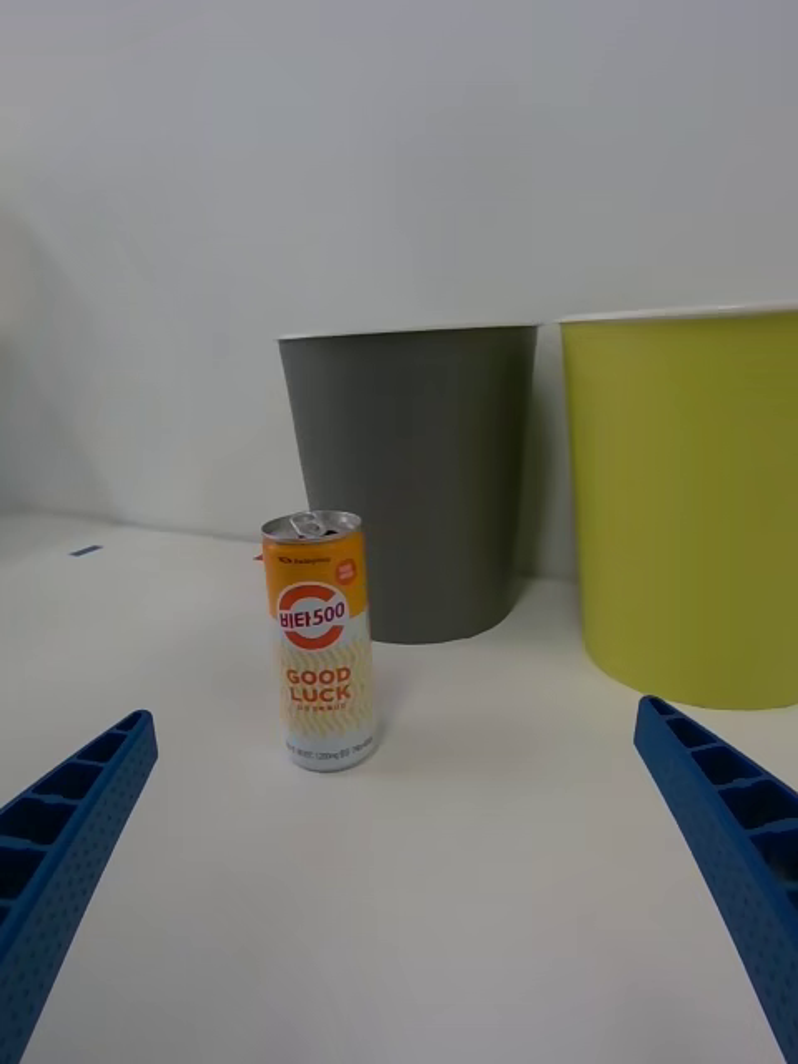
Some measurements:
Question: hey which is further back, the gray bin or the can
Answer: gray bin

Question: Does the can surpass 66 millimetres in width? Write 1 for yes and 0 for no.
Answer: 0

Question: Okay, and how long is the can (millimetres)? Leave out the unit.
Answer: 140

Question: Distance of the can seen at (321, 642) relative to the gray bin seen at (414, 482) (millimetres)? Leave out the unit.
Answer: 161

